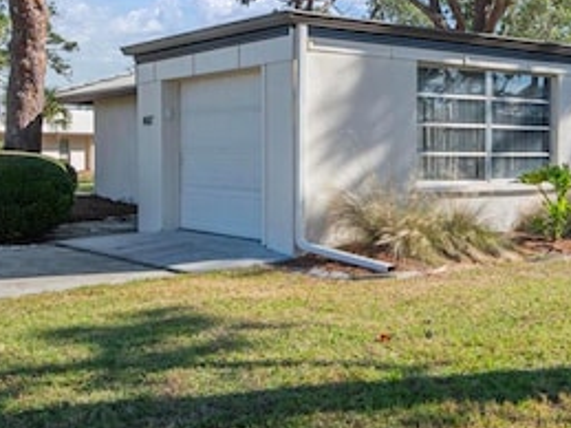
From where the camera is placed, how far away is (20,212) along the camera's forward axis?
11548mm

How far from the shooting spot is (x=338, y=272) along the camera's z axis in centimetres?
852

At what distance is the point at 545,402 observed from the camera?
4208 millimetres

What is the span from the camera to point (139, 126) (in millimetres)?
12710

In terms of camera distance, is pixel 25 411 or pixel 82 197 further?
pixel 82 197

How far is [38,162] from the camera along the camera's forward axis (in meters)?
12.0

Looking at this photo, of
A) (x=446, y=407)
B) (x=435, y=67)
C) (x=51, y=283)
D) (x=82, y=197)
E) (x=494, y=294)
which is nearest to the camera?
(x=446, y=407)

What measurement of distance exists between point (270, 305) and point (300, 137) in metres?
2.93

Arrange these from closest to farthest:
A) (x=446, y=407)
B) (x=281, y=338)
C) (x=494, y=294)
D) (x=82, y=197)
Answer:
(x=446, y=407), (x=281, y=338), (x=494, y=294), (x=82, y=197)

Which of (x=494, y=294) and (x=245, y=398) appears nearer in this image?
(x=245, y=398)

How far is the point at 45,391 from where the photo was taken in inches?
190

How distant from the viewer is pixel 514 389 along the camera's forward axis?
444 centimetres

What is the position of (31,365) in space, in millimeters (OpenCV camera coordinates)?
(-1520, 912, 5379)

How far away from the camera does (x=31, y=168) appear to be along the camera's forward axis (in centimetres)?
1180

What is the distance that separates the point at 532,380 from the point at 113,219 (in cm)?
1171

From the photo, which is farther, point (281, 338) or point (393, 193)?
point (393, 193)

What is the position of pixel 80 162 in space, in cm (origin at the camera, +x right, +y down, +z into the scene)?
(-1048, -279, 4465)

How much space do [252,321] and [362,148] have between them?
4091mm

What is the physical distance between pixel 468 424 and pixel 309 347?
69.2 inches

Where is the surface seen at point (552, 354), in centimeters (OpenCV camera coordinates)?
(170, 90, 509)

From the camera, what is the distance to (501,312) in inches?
252

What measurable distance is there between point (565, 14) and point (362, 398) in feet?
107

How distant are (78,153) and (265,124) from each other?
118 feet
